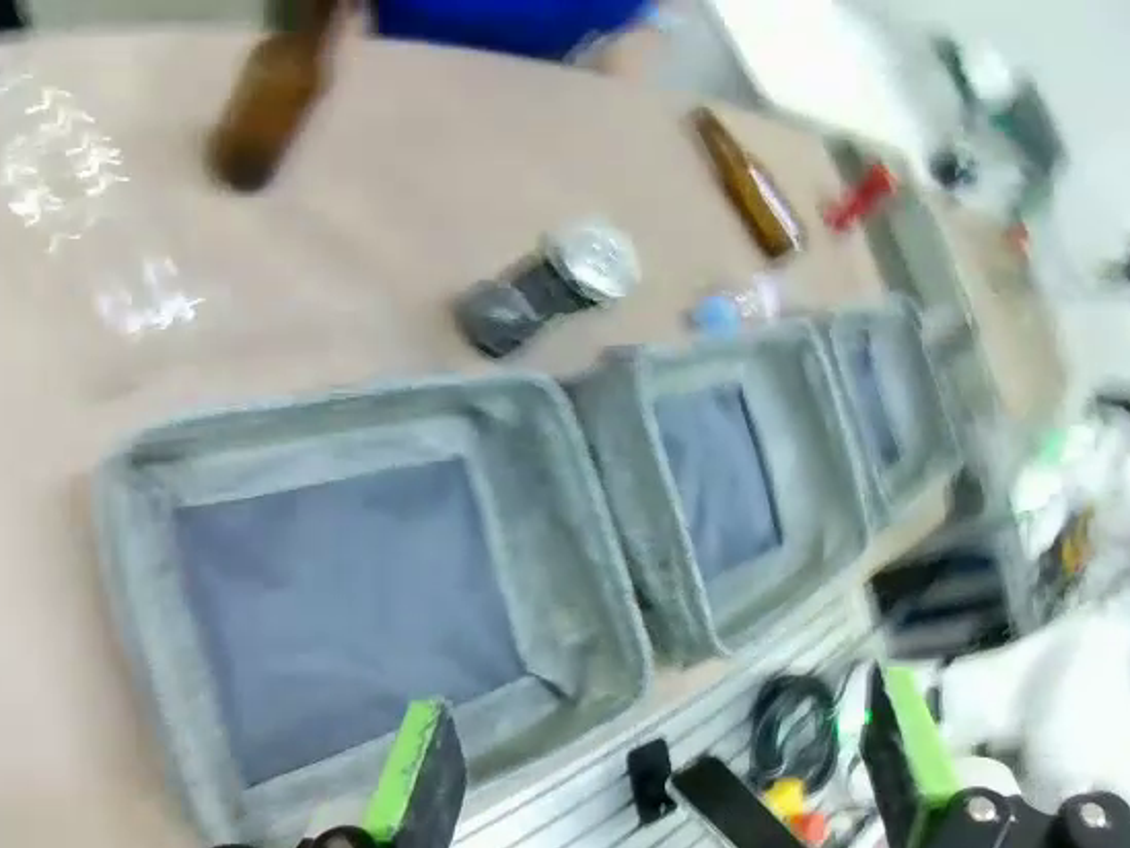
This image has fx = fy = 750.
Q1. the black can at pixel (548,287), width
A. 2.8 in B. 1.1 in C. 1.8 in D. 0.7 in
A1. C. 1.8 in

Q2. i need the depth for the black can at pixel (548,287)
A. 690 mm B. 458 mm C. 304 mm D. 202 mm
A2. B. 458 mm

